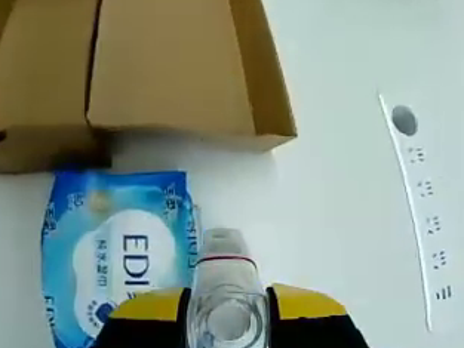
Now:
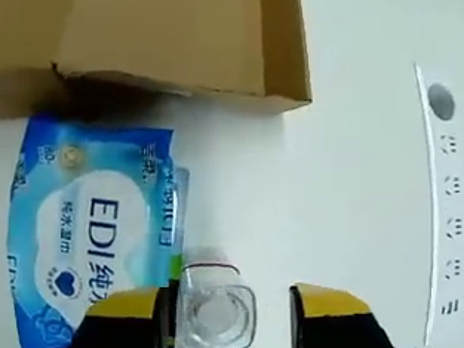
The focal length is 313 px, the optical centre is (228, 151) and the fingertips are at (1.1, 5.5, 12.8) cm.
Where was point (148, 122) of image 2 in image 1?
[159, 166]
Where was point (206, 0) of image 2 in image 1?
[199, 57]
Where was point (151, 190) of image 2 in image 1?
[175, 223]
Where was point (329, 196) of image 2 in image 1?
[321, 213]
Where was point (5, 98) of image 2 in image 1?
[24, 152]
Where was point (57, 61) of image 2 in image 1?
[89, 117]
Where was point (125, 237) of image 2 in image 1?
[156, 265]
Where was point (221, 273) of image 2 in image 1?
[229, 280]
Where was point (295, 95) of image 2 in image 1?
[282, 132]
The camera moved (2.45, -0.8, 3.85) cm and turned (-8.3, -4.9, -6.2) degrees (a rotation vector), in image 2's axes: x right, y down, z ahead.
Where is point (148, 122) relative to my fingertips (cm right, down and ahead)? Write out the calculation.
Same point in image 1: (159, 166)
Lens distortion: small
With the camera's turn undone = (159, 166) rotated by (8.3, 4.9, 6.2) degrees = (188, 115)
Parallax in x = 188 - 148 = 40 px
Pixels from centre = 188 - 228 = -40 px
Depth = (focal length * move right - pixels from centre * move ahead) / parallax = (313 * 2.45 - (-40) * 3.85) / 40 = (766.85 - (-154)) / 40 = 920.85 / 40 = 23.0 cm
Right of the camera = (x - centre x) * depth / focal length = (148 - 228) * 23.0 / 313 = -5.9 cm
Down from the camera = (y - centre y) * depth / focal length = (122 - 151) * 23.0 / 313 = -2.1 cm
Offset = (right, down, depth) - fingertips = (-5.9, -2.1, 23.0) - (1.1, 5.5, 12.8) = (-7.0, -7.6, 10.2) cm
Between the fingers? no
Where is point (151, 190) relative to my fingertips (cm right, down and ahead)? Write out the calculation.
Same point in image 1: (175, 223)
Lens distortion: small
With the camera's turn undone = (175, 223) rotated by (8.3, 4.9, 6.2) degrees = (198, 172)
Parallax in x = 198 - 151 = 47 px
Pixels from centre = 198 - 228 = -30 px
Depth = (focal length * move right - pixels from centre * move ahead) / parallax = (313 * 2.45 - (-30) * 3.85) / 47 = (766.85 - (-115.5)) / 47 = 882.35 / 47 = 18.8 cm
Right of the camera = (x - centre x) * depth / focal length = (151 - 228) * 18.8 / 313 = -4.6 cm
Down from the camera = (y - centre y) * depth / focal length = (190 - 151) * 18.8 / 313 = 2.3 cm
Offset = (right, down, depth) - fingertips = (-4.6, 2.3, 18.8) - (1.1, 5.5, 12.8) = (-5.7, -3.2, 6.0) cm
Between the fingers? no
